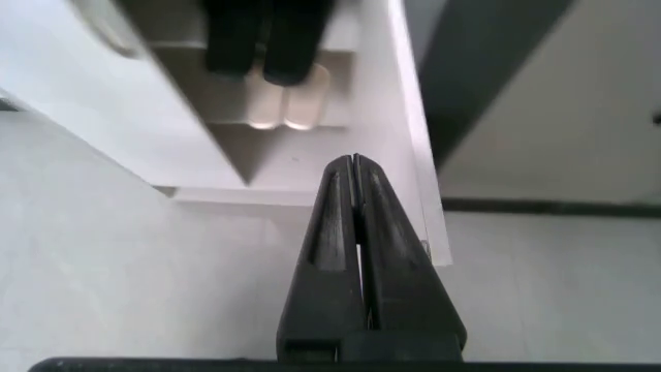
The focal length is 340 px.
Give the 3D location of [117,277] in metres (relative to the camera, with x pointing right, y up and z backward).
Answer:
(-0.678, -0.296, -1.087)

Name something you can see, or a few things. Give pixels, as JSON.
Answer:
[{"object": "black slippers", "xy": [258, 42]}]

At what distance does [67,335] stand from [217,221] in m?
0.57

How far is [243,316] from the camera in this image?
3.477 ft

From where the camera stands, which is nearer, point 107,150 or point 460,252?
point 107,150

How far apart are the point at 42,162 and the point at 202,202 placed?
576 mm

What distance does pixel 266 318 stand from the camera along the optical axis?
1.06m

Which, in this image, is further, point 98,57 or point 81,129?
point 81,129

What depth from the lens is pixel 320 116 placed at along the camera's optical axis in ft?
2.38

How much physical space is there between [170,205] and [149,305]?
0.32 metres

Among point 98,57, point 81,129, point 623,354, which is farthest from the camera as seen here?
point 623,354

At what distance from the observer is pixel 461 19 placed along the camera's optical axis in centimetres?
60.6

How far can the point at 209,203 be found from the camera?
1134 millimetres

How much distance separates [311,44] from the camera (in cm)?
47.9

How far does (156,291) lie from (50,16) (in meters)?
0.91

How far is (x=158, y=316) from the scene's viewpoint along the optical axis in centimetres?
106.0

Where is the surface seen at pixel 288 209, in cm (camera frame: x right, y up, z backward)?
(-13.0, -7.8, -113.0)

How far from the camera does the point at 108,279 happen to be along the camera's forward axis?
108.6 centimetres
